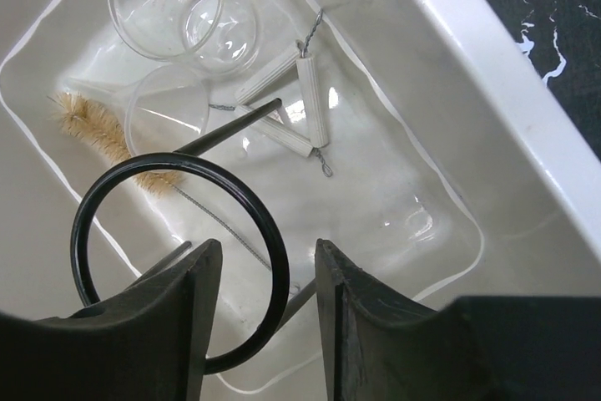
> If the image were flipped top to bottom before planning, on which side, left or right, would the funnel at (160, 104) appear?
left
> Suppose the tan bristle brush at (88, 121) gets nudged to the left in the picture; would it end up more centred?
no
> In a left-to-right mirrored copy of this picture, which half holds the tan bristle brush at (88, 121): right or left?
right
